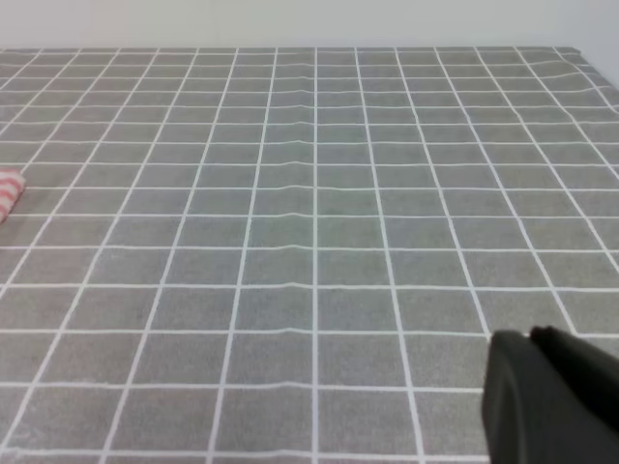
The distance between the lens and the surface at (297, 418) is 293 mm.
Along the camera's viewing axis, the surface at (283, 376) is 315 mm out.
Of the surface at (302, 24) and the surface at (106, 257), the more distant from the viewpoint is the surface at (302, 24).
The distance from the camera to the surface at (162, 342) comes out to 337 mm.
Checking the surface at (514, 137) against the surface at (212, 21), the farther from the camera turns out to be the surface at (212, 21).
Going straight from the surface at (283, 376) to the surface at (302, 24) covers 568 mm.
